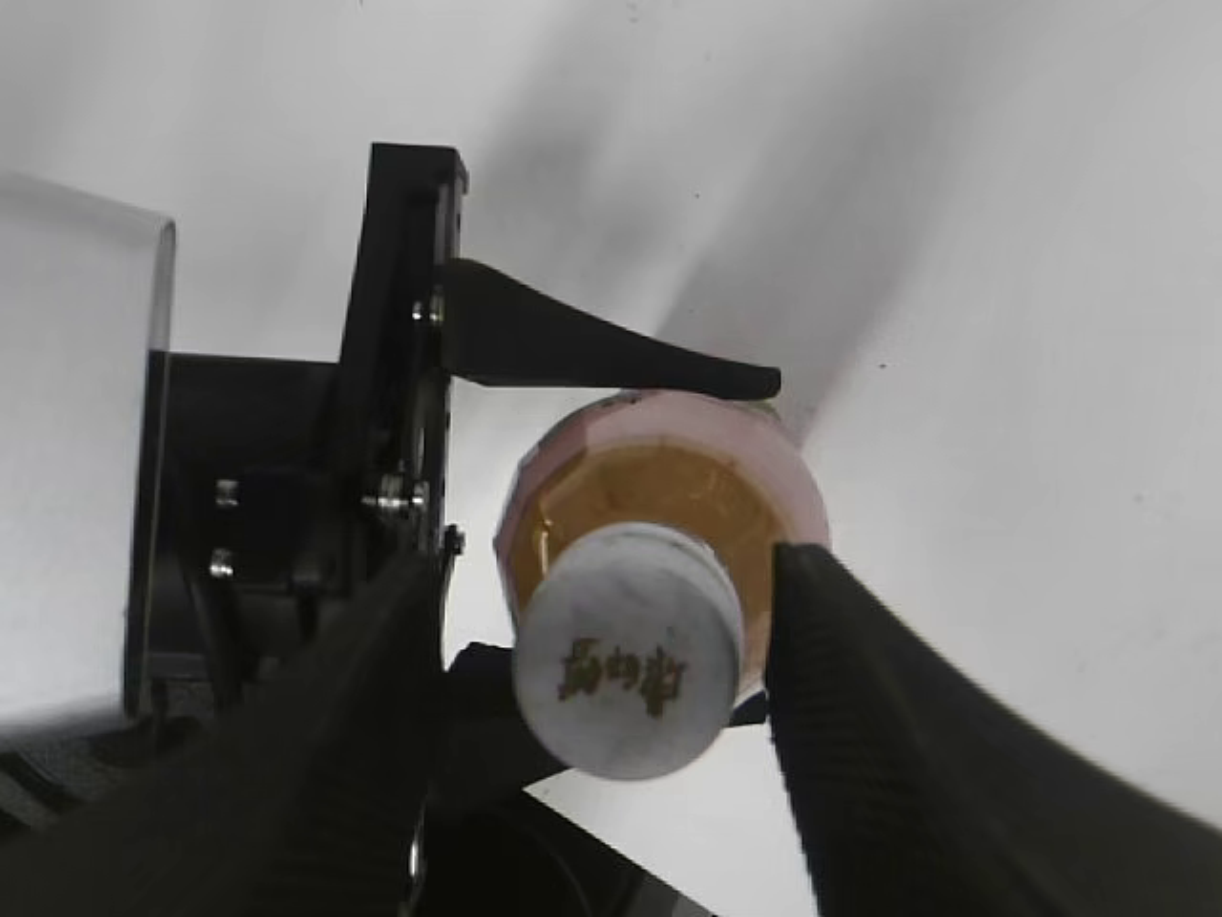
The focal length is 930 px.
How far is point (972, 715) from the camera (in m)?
0.080
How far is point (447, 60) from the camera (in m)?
0.327
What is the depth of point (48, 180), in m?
0.358
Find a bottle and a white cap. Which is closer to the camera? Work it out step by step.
Bottle: pixel (652, 507), depth ≈ 15.4 cm
White cap: pixel (631, 631), depth ≈ 11.6 cm
Depths: 11.6 < 15.4
Answer: white cap
